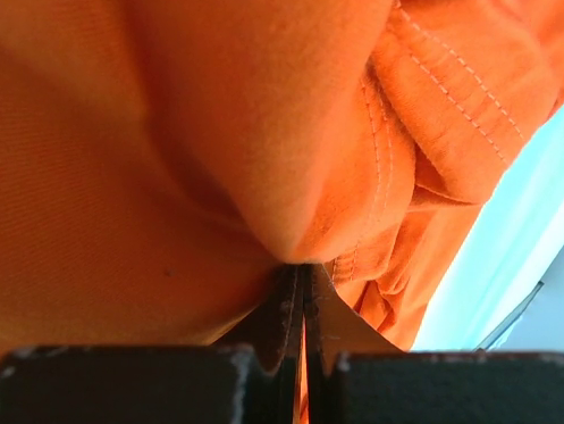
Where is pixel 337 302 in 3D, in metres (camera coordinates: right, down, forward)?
(0.013, 0.021, 0.101)

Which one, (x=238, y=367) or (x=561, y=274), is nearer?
(x=238, y=367)

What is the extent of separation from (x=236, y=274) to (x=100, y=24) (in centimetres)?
6.7

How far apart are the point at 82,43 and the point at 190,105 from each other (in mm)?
19

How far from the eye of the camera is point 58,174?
0.268ft

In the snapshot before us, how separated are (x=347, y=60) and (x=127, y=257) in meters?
0.061

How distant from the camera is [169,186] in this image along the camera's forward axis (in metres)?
0.095

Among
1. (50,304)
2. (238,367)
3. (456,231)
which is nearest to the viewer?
(238,367)

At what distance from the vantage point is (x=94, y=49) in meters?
0.071

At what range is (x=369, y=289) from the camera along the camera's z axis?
19.6 centimetres

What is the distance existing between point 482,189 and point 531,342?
0.906 meters

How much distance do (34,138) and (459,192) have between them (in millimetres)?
106

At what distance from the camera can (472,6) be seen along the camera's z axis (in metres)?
0.097

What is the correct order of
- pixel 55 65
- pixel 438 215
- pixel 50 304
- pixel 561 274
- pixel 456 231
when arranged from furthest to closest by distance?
pixel 561 274, pixel 456 231, pixel 438 215, pixel 50 304, pixel 55 65

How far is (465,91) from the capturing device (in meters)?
0.108

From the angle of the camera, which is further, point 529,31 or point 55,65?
point 529,31

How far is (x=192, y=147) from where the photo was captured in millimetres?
87

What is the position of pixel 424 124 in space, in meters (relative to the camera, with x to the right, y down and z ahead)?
(0.037, -0.022, 0.111)

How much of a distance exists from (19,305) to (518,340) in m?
0.999

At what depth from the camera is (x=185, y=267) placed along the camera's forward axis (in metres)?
0.107

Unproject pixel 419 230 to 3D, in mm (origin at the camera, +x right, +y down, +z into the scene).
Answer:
(56, 7, 179)

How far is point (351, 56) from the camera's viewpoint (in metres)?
0.078
